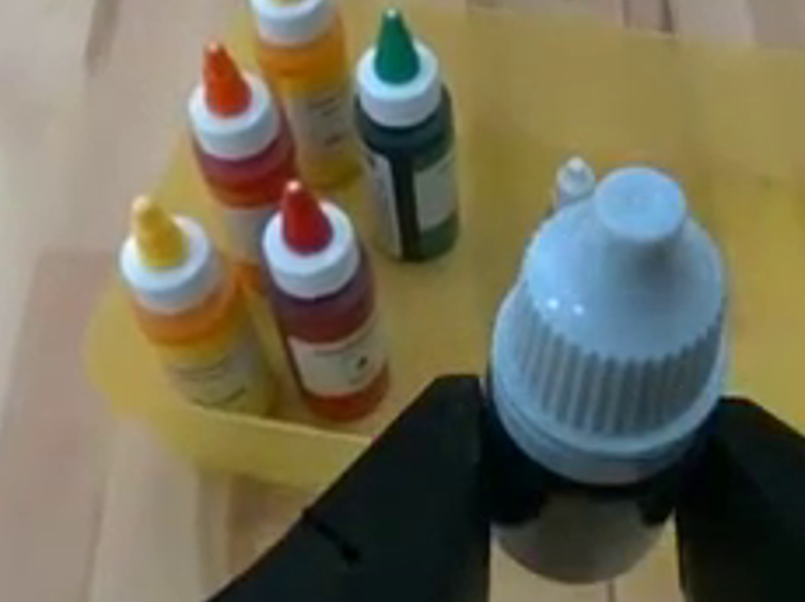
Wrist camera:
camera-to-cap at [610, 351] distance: 76 mm
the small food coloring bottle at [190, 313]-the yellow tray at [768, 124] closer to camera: the small food coloring bottle
